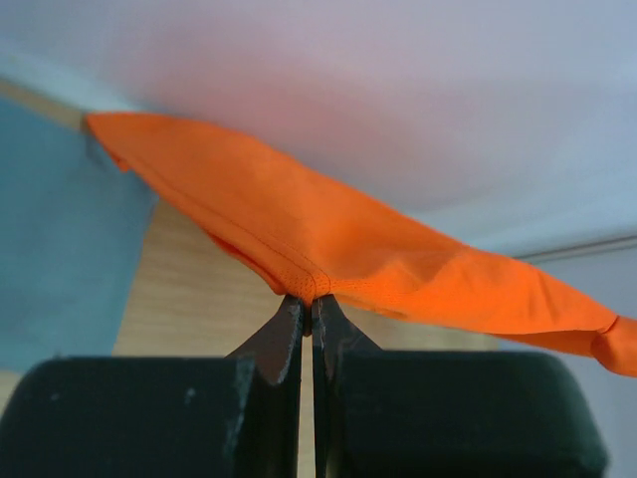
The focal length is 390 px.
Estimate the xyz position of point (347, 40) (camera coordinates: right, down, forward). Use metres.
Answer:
(0.026, -0.185, 0.359)

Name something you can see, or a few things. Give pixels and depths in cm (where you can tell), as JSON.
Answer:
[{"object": "table", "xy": [190, 289], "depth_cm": 45.6}, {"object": "grey shirt", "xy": [61, 259], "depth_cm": 35.2}, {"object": "orange shirt", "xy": [349, 239]}]

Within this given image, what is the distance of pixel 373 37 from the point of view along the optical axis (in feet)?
1.167

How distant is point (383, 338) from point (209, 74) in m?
0.484

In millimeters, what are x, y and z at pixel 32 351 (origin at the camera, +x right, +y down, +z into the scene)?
(-242, 92, 325)

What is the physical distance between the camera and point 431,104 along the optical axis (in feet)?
1.447

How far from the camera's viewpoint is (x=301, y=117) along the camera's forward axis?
1.531ft

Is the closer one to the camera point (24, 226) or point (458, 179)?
point (24, 226)

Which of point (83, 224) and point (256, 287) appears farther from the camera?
point (256, 287)

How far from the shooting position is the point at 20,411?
0.101ft

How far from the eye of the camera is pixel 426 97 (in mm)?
430

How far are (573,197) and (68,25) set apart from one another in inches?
29.31

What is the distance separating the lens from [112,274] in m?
0.378

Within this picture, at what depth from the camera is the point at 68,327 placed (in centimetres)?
34.6

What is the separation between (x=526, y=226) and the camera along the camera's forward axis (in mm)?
801

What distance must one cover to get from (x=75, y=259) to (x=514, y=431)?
0.408 m

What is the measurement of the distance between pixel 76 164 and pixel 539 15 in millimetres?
443

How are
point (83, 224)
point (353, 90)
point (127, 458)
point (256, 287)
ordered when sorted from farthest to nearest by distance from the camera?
1. point (256, 287)
2. point (353, 90)
3. point (83, 224)
4. point (127, 458)
